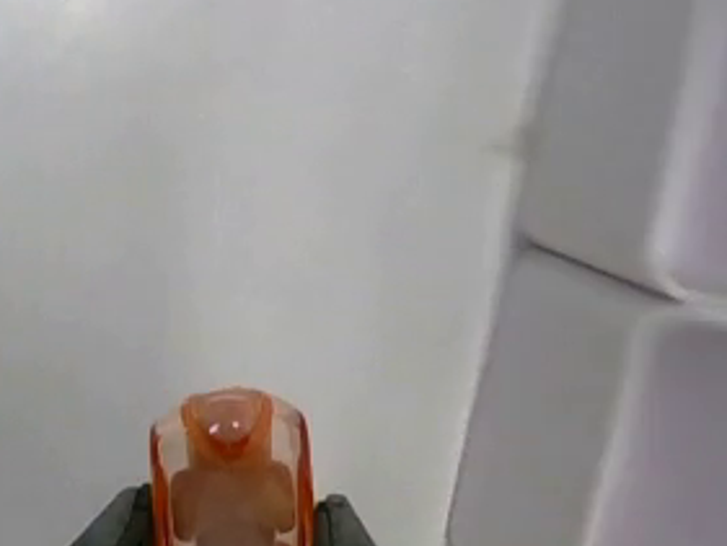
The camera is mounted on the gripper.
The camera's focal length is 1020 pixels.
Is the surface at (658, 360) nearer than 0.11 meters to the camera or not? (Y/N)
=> N
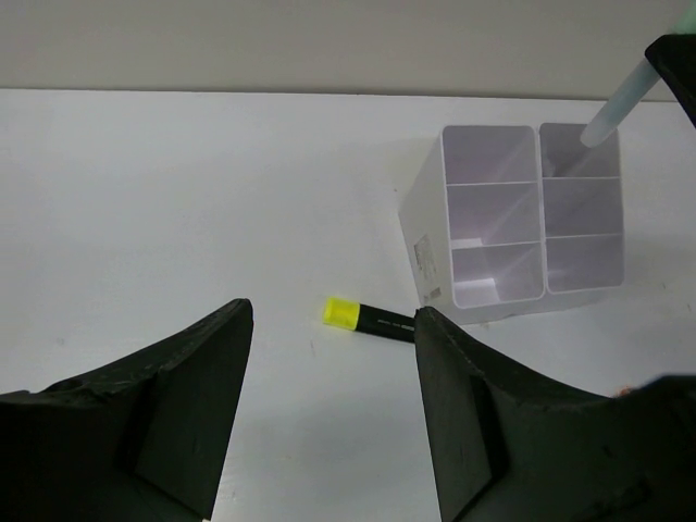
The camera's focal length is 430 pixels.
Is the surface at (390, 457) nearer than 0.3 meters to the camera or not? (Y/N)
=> N
